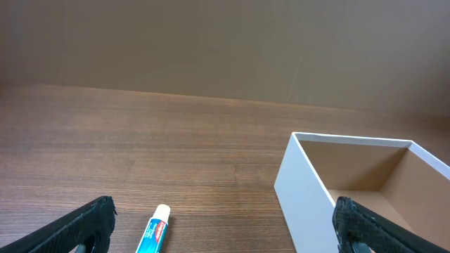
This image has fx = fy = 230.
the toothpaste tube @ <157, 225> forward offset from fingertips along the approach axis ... 4.1 inches
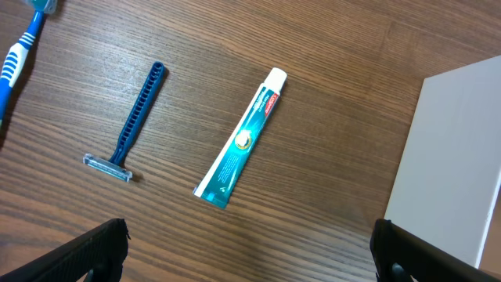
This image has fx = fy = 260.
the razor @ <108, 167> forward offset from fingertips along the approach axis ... 4.7 inches
